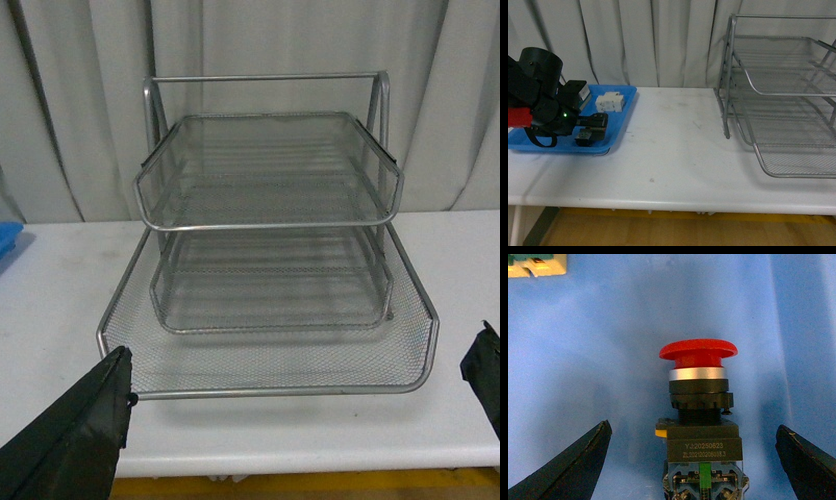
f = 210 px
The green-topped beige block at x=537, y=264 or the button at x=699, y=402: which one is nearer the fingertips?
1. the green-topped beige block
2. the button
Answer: 2
